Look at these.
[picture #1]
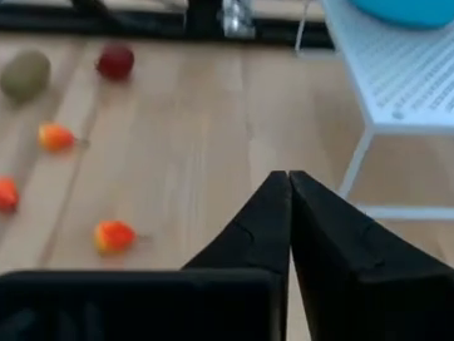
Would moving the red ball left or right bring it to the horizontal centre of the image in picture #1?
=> right
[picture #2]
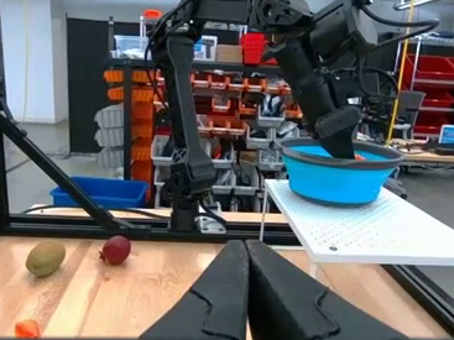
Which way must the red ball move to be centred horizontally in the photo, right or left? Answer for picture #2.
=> right
